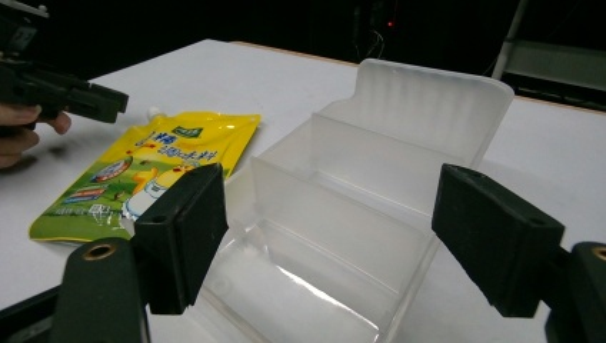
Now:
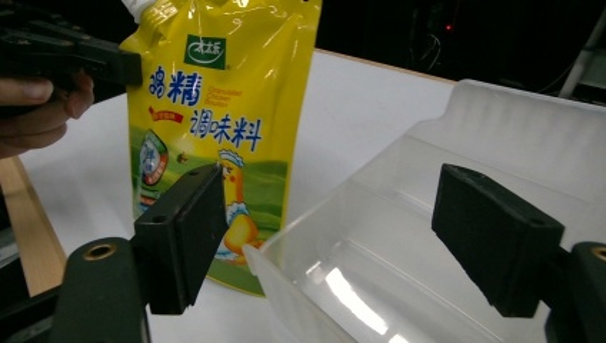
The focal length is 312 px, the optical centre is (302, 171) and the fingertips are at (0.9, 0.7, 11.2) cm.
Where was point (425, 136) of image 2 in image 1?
[338, 115]
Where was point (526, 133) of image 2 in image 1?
[423, 105]
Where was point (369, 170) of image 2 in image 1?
[280, 150]
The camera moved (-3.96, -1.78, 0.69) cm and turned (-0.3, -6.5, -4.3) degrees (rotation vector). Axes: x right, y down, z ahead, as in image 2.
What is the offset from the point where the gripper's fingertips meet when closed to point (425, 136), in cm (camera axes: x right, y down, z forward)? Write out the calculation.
In image 1: (338, 115)
Lens distortion: small
Corrected for the turn = (338, 115) rotated by (0.3, 6.5, 4.3) degrees = (379, 116)
Parallax in x = 379 − 425 = -46 px
Pixels from centre = 379 − 302 = 77 px
Depth = (focal length × move right − pixels from centre × move ahead) ÷ parallax = (312 × (-3.96) − 77 × 0.69) ÷ (-46) = (-1235.52 − 53.13) ÷ (-46) = -1288.65 ÷ (-46) = 28.0 cm
Right of the camera = (x − centre x) × depth ÷ focal length = (425 − 302) × 28.0 ÷ 312 = 11.0 cm
Down from the camera = (y − centre y) × depth ÷ focal length = (136 − 171) × 28.0 ÷ 312 = -3.1 cm
From the fingertips = (right, down, depth) − fingertips = (11.0, -3.1, 28.0) − (0.9, 0.7, 11.2) = (10.1, -3.8, 16.8) cm
Is that point where the fingertips would close? no
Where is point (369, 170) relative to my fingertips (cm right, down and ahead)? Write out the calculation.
In image 1: (280, 150)
Lens distortion: small
Corrected for the turn = (280, 150) rotated by (0.3, 6.5, 4.3) degrees = (317, 148)
Parallax in x = 317 − 369 = -52 px
Pixels from centre = 317 − 302 = 15 px
Depth = (focal length × move right − pixels from centre × move ahead) ÷ parallax = (312 × (-3.96) − 15 × 0.69) ÷ (-52) = (-1235.52 − 10.35) ÷ (-52) = -1245.87 ÷ (-52) = 24.0 cm
Right of the camera = (x − centre x) × depth ÷ focal length = (369 − 302) × 24.0 ÷ 312 = 5.2 cm
Down from the camera = (y − centre y) × depth ÷ focal length = (170 − 171) × 24.0 ÷ 312 = -0.1 cm
From the fingertips = (right, down, depth) − fingertips = (5.2, -0.1, 24.0) − (0.9, 0.7, 11.2) = (4.3, -0.8, 12.8) cm
Is that point where the fingertips would close? no
